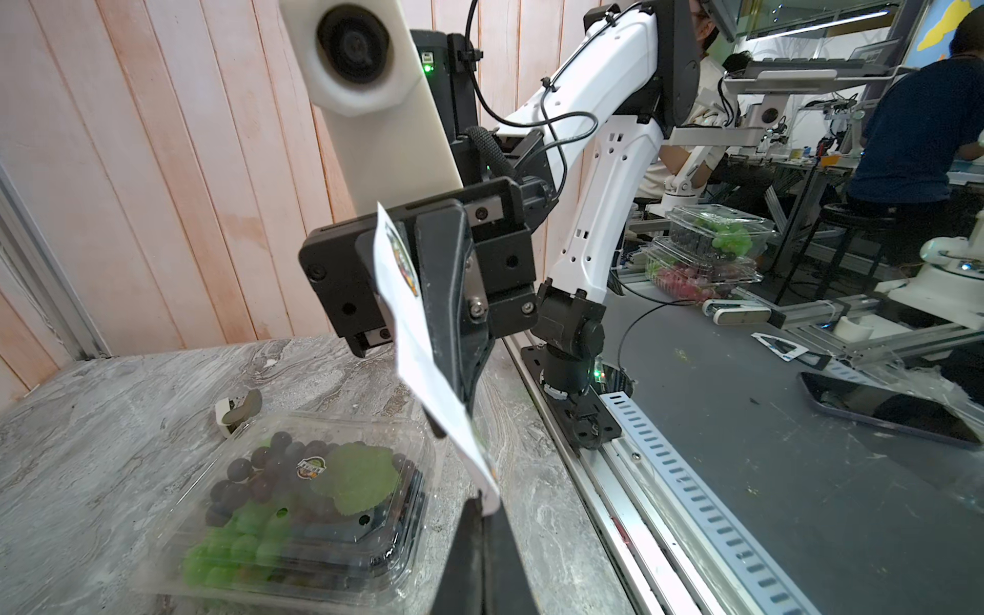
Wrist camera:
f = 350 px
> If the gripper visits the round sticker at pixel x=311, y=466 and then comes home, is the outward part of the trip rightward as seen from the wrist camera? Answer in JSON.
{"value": "no"}
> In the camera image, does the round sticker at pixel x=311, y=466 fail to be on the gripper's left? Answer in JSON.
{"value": "no"}
